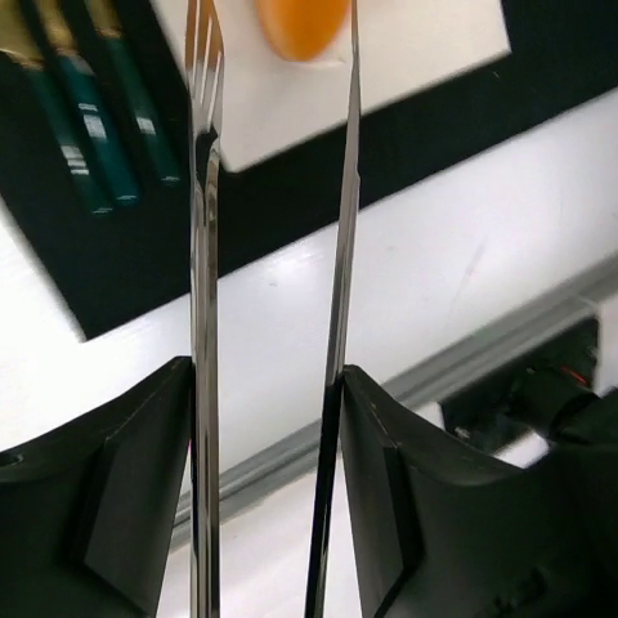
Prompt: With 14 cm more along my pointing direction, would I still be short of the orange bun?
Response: Yep.

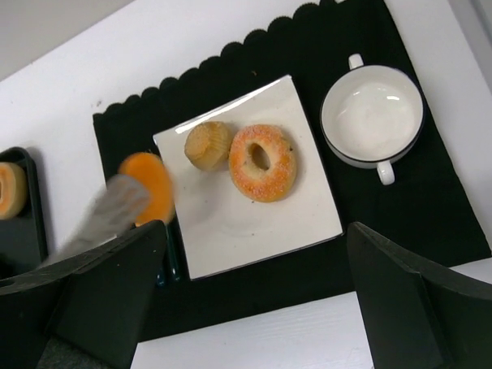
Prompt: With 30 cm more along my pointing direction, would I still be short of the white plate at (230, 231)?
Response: Nope.

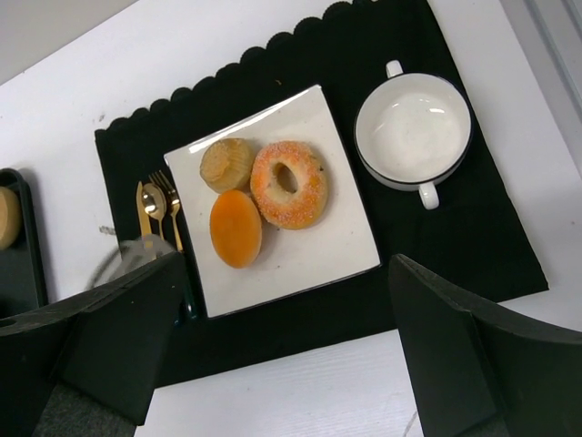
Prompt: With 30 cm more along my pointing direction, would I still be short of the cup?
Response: Nope.

